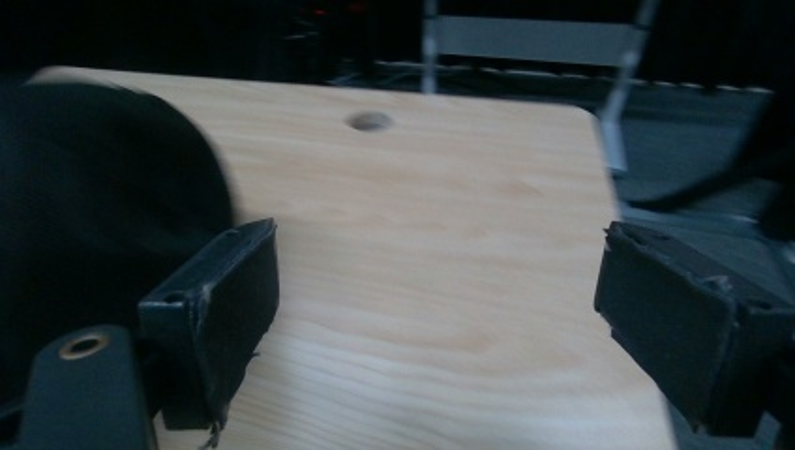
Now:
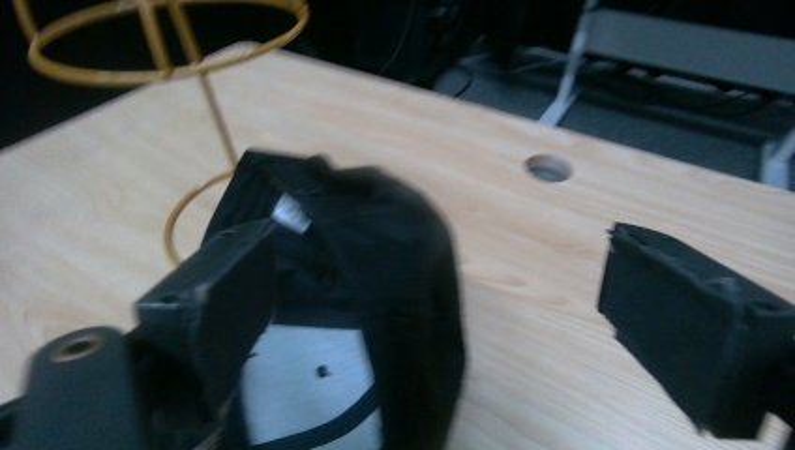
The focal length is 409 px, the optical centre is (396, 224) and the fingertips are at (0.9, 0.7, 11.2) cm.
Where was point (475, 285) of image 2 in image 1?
[296, 223]
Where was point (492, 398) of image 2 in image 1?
[312, 310]
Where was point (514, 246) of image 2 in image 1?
[335, 185]
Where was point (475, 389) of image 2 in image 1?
[296, 304]
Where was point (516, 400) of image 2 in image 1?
[336, 305]
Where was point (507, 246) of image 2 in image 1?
[328, 186]
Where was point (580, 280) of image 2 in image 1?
[398, 200]
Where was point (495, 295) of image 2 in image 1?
[317, 226]
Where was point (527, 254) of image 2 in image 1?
[348, 189]
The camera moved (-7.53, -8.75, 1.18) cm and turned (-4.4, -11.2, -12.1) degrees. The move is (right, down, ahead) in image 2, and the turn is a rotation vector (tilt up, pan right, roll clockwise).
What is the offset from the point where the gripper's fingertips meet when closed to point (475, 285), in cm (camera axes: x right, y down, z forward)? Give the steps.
Same point in image 1: (296, 223)
Lens distortion: small
Corrected for the turn = (296, 223) rotated by (4.4, 11.2, 12.1) degrees = (383, 180)
Parallax in y = 180 - 285 = -105 px
Pixels from centre = 180 - 224 = -44 px
Depth = (focal length * move down - pixels from centre * move ahead) / parallax = (409 * (-8.75) - (-44) * 1.18) / (-105) = (-3578.75 - (-51.92)) / (-105) = -3526.83 / (-105) = 33.6 cm
Right of the camera = (x - centre x) * depth / focal length = (475 - 396) * 33.6 / 409 = 6.5 cm
Down from the camera = (y - centre y) * depth / focal length = (285 - 224) * 33.6 / 409 = 5.0 cm
From the fingertips = (right, down, depth) - fingertips = (6.5, 5.0, 33.6) - (0.9, 0.7, 11.2) = (5.6, 4.3, 22.4) cm
If I closed now, would that point be between the fingertips? no
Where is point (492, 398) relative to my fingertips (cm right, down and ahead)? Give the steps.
Same point in image 1: (312, 310)
Lens distortion: small
Corrected for the turn = (312, 310) rotated by (4.4, 11.2, 12.1) degrees = (381, 266)
Parallax in y = 266 - 398 = -132 px
Pixels from centre = 266 - 224 = 42 px
Depth = (focal length * move down - pixels from centre * move ahead) / parallax = (409 * (-8.75) - 42 * 1.18) / (-132) = (-3578.75 - 49.56) / (-132) = -3628.31 / (-132) = 27.5 cm
Right of the camera = (x - centre x) * depth / focal length = (492 - 396) * 27.5 / 409 = 6.5 cm
Down from the camera = (y - centre y) * depth / focal length = (398 - 224) * 27.5 / 409 = 11.7 cm
From the fingertips = (right, down, depth) - fingertips = (6.5, 11.7, 27.5) - (0.9, 0.7, 11.2) = (5.6, 11.0, 16.3) cm
If I closed now, would that point be between the fingertips? no
